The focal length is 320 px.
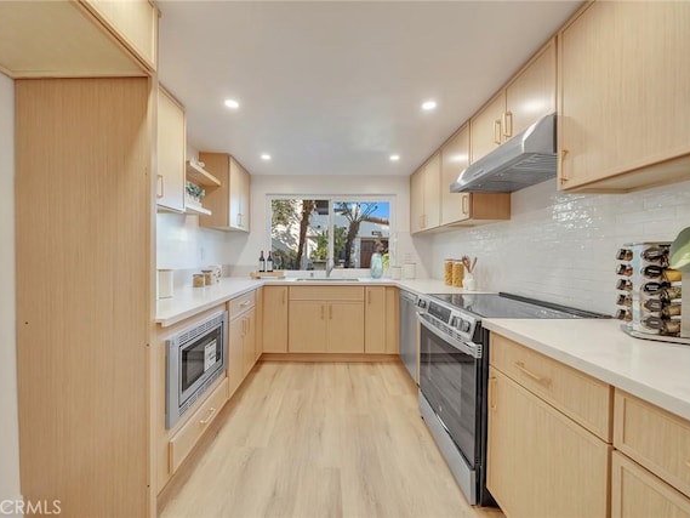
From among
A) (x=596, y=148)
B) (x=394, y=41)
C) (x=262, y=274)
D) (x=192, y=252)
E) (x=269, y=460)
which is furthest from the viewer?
(x=262, y=274)

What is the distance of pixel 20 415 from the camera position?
131 cm

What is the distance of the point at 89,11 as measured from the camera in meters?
0.98

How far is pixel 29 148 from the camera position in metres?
1.30

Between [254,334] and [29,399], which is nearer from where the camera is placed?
[29,399]

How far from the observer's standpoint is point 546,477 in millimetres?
1119

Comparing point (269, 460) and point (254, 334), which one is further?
point (254, 334)

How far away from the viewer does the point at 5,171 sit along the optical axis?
127 cm

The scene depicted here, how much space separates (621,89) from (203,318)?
7.20ft

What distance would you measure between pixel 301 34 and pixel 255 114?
93 cm

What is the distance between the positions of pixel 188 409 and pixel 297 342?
5.93ft

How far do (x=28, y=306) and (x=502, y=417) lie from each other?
83.0 inches

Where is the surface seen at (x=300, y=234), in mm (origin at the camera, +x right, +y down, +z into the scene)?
(-618, -326, 4231)

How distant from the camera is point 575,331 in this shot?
4.16 feet

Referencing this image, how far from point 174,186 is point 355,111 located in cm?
135

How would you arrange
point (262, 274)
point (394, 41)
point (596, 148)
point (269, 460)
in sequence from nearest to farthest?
point (596, 148) < point (394, 41) < point (269, 460) < point (262, 274)

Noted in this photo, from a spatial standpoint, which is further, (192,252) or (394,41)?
(192,252)

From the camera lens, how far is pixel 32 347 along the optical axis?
1.31 metres

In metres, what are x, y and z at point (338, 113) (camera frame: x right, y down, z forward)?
(-0.05, -1.05, 2.29)

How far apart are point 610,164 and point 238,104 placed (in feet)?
6.84

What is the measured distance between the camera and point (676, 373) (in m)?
0.84

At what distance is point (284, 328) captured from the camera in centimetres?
344

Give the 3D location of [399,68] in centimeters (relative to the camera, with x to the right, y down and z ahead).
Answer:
(30, -105, 176)
